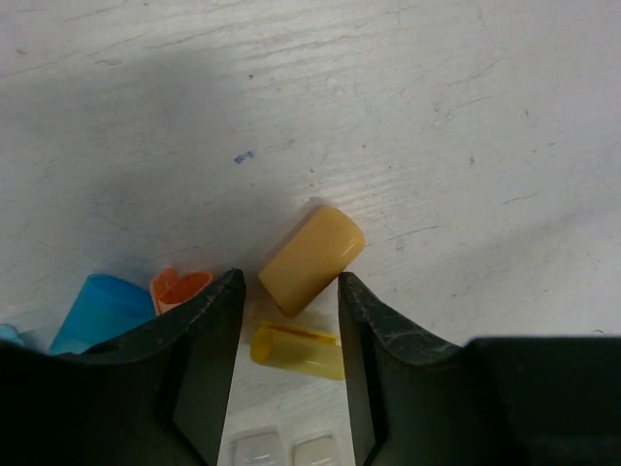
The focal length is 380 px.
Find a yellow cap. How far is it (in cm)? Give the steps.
Position in the image: (326, 245)
Opposite edges: (274, 299), (350, 219)
Size in the image = sqrt((350 - 274)^2 + (299 - 219)^2) = 110 px
True size ≈ 4.1 cm
Distance = focal length * true size / size in the image = 380 * 4.1 / 110 = 14.2 cm
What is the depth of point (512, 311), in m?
0.20
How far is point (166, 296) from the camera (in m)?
0.14
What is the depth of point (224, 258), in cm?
14.8
